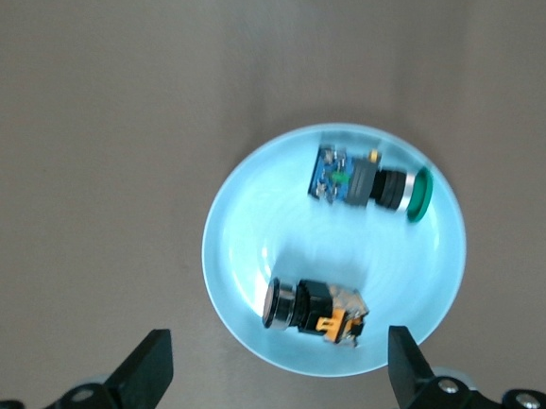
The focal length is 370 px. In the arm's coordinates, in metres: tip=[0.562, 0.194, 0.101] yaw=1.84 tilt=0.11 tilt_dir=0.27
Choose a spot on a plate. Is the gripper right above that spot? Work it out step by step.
Plate: pixel (274, 240)
Spot straight below the gripper: (291, 251)
Gap right in the picture ≈ -0.013 m
Gap up in the picture ≈ 0.009 m
Picture right, in the arm's axes = (cos(yaw), sin(yaw)) = (cos(1.84), sin(1.84)) = (-0.266, 0.964)
Picture up, in the arm's axes = (-sin(yaw), cos(yaw)) = (-0.964, -0.266)
Move = gap right × picture right + gap up × picture up = -0.013 × (-0.266, 0.964) + 0.009 × (-0.964, -0.266) = (-0.005, -0.015) m
Target = tip + move = (0.562, 0.194) + (-0.005, -0.015) = (0.557, 0.179) m
Distance to move = √((-0.005)² + (-0.015)²) = 0.016 m
Lined up (within 0.02 m)? 0.016 < 0.02, so yes
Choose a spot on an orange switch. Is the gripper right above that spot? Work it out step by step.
Orange switch: pixel (315, 310)
Spot straight below the gripper: (291, 251)
Gap right in the picture ≈ 0.016 m
Gap up in the picture ≈ -0.028 m
Picture right, in the arm's axes = (cos(yaw), sin(yaw)) = (cos(1.84), sin(1.84)) = (-0.266, 0.964)
Picture up, in the arm's axes = (-sin(yaw), cos(yaw)) = (-0.964, -0.266)
Move = gap right × picture right + gap up × picture up = 0.016 × (-0.266, 0.964) + (-0.028) × (-0.964, -0.266) = (0.023, 0.023) m
Target = tip + move = (0.562, 0.194) + (0.023, 0.023) = (0.585, 0.217) m
Distance to move = √(0.023² + 0.023²) = 0.033 m
Lined up (within 0.02 m)? 0.033 ≥ 0.02, so no
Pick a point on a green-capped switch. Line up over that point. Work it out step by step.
Green-capped switch: pixel (370, 183)
Spot straight below the gripper: (291, 251)
Gap right in the picture ≈ 0.053 m
Gap up in the picture ≈ 0.054 m
Picture right, in the arm's axes = (cos(yaw), sin(yaw)) = (cos(1.84), sin(1.84)) = (-0.266, 0.964)
Picture up, in the arm's axes = (-sin(yaw), cos(yaw)) = (-0.964, -0.266)
Move = gap right × picture right + gap up × picture up = 0.053 × (-0.266, 0.964) + 0.054 × (-0.964, -0.266) = (-0.066, 0.037) m
Target = tip + move = (0.562, 0.194) + (-0.066, 0.037) = (0.496, 0.231) m
Distance to move = √((-0.066)² + 0.037²) = 0.076 m
Lined up to begin with (within 0.02 m)? 0.076 ≥ 0.02, so no
